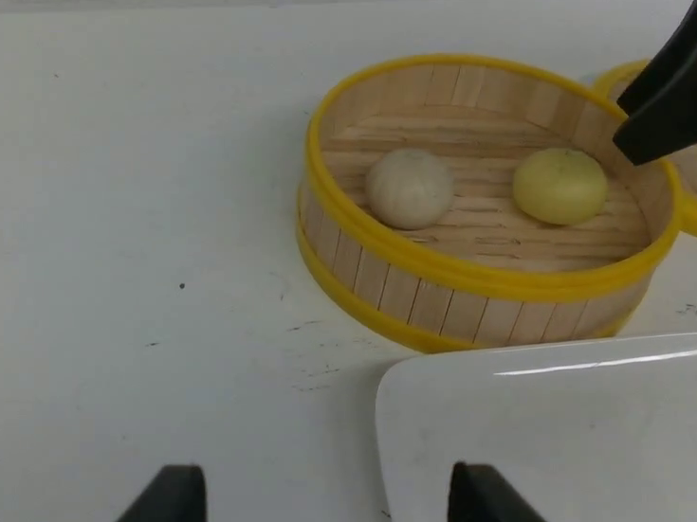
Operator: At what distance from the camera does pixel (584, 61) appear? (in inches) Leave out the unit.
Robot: 29.6
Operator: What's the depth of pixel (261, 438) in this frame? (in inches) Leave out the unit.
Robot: 16.8
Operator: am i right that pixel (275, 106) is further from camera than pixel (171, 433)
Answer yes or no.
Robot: yes
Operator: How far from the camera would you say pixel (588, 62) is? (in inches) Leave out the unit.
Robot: 29.7
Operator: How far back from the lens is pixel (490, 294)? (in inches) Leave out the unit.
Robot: 17.8
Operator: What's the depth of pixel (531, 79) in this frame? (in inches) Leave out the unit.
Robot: 23.7
